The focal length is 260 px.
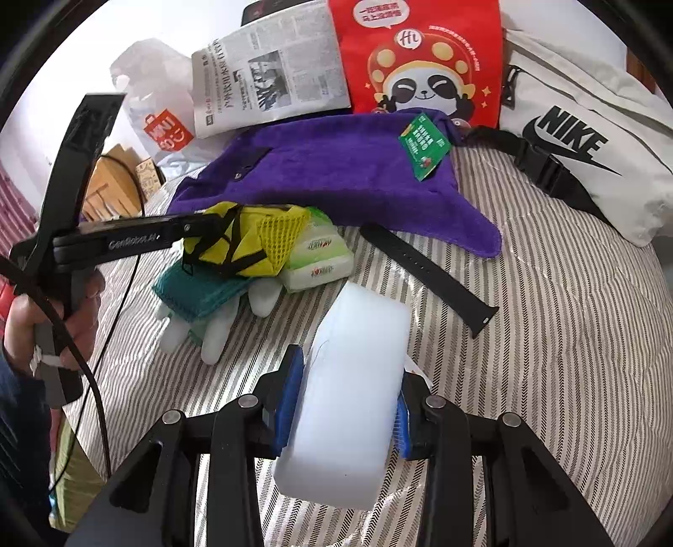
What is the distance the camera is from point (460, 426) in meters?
0.064

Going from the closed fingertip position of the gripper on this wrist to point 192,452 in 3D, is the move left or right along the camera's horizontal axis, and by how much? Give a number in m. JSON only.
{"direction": "left", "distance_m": 0.049}

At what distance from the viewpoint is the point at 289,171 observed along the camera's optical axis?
31.5 cm

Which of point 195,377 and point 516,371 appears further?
point 195,377

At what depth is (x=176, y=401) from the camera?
16.7 centimetres

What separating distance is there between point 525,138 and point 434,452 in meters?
0.358

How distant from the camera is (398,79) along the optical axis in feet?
0.886

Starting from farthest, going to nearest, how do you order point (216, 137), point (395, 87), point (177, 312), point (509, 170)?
point (216, 137)
point (395, 87)
point (509, 170)
point (177, 312)

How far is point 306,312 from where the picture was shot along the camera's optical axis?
19.4 cm

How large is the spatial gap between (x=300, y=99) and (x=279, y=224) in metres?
0.300

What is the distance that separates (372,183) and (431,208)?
0.312ft

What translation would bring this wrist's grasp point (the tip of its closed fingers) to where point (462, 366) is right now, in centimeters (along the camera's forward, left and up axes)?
(1.9, -7.7, -1.5)

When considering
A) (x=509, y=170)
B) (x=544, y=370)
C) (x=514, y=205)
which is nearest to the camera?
(x=544, y=370)

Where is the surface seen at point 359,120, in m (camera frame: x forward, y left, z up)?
(0.327, -0.025, 0.247)

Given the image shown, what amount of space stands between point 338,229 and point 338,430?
19.6 centimetres

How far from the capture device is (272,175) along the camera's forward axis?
32.2 centimetres

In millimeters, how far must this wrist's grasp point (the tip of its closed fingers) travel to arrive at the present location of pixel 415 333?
63

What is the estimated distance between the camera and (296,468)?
6.7 centimetres

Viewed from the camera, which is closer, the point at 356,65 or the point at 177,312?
the point at 177,312

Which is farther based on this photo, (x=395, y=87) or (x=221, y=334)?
(x=395, y=87)

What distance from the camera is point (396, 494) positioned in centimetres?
11.1

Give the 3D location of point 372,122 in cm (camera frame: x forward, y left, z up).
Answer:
(32.3, -4.4, 24.0)

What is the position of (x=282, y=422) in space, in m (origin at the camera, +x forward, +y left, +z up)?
(0.072, 0.019, -0.043)

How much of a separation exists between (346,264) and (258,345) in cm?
9.1

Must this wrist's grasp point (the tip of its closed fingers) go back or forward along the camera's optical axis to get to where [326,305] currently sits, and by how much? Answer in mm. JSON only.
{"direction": "forward", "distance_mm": 66}

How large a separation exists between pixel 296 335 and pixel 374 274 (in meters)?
0.076

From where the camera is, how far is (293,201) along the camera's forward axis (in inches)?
9.08
